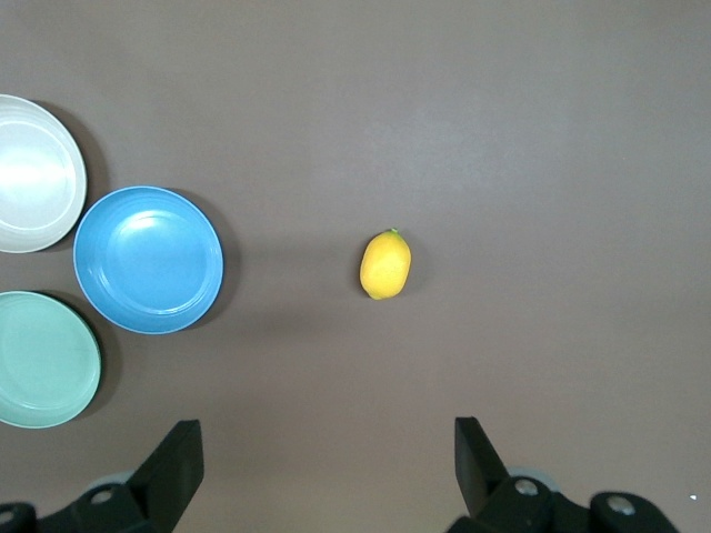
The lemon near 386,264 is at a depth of 508 mm.
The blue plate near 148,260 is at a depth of 583 mm.
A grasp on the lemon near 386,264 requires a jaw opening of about 61 mm.
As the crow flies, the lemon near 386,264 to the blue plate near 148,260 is 327 mm.
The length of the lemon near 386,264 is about 91 mm.
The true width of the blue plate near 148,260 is 198 mm.
